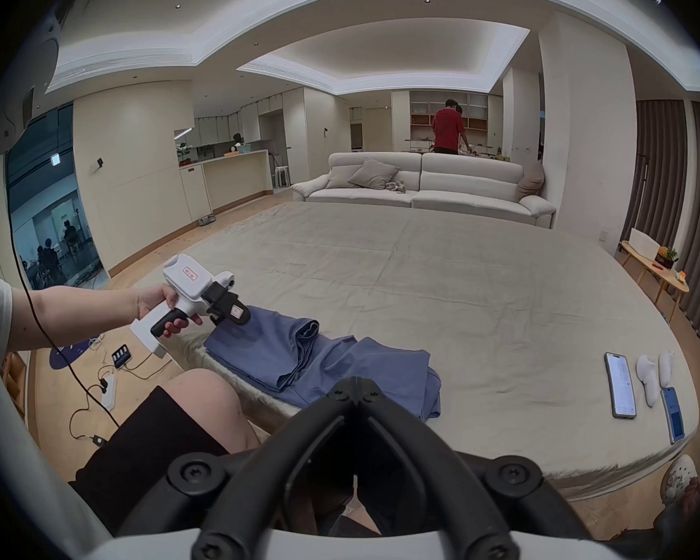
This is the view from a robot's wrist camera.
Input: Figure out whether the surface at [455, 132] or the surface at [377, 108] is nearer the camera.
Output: the surface at [455, 132]
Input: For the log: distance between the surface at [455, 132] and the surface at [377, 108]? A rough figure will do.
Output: It's about 4.3 m.
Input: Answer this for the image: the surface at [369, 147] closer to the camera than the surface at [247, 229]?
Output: No.
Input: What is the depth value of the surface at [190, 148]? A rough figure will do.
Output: Roughly 2.6 m.
